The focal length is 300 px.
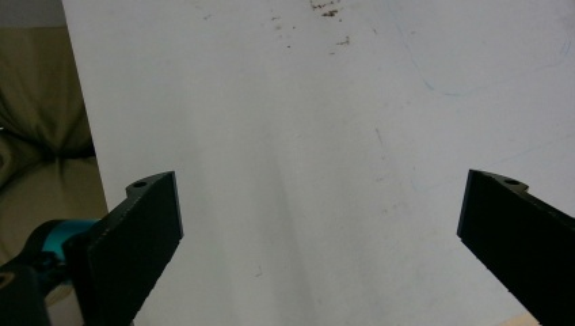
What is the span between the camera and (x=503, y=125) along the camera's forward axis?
278 millimetres

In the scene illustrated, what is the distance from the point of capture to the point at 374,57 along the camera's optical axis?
0.923 ft

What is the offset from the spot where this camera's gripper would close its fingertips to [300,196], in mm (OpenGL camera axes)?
(2, -21, -135)

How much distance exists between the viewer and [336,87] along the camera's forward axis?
0.890 feet

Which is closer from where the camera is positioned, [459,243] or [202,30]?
[459,243]

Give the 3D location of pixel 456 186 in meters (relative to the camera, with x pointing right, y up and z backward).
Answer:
(0.151, -0.021, -0.261)

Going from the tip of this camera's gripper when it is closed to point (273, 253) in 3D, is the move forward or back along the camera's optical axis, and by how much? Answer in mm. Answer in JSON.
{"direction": "forward", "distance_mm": 124}

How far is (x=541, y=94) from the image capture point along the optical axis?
288 millimetres

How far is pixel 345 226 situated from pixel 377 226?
2.8 centimetres

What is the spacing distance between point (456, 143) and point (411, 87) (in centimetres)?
6.6

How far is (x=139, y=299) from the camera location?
2.92 inches

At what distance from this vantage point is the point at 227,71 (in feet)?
0.87

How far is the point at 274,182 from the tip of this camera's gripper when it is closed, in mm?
138

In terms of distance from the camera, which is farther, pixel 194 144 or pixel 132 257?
pixel 194 144

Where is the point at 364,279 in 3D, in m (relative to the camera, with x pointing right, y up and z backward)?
(0.062, -0.094, -0.238)

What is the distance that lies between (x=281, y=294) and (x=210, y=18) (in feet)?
0.82

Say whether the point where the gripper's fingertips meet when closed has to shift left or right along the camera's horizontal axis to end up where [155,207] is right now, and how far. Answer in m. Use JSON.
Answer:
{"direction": "left", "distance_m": 0.046}

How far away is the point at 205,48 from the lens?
269 mm

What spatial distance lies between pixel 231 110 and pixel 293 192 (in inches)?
3.52

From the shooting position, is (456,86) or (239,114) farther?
(456,86)

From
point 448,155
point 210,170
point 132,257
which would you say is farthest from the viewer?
point 448,155

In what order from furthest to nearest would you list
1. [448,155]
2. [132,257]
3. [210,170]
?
[448,155] > [210,170] > [132,257]

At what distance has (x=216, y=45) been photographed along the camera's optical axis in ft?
0.89

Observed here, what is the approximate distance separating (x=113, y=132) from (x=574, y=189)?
414mm

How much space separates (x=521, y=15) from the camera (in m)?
0.31

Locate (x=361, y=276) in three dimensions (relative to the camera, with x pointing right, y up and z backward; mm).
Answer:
(60, -92, -238)

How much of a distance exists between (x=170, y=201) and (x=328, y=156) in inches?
7.10
